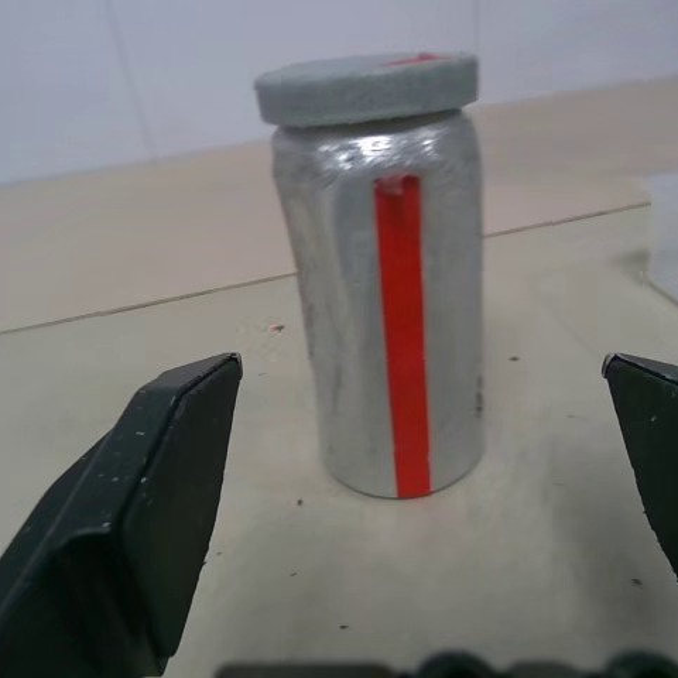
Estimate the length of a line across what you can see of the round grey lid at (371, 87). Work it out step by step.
Real size ≈ 4.5 cm
Edge pixels: (258, 98), (476, 78)
Size in pixels = √((476 - 258)² + (98 - 78)²) = 219 px
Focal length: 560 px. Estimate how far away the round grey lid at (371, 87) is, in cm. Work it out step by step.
Depth = focal length × real size / size in pixels = 560 × 4.5 / 219 = 11.5 cm
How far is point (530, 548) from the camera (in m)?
0.135
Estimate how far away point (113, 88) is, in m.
0.564
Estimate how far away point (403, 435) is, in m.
0.144
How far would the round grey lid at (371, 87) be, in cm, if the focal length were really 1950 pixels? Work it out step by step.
Depth = focal length × real size / size in pixels = 1950 × 4.5 / 219 = 40.1 cm
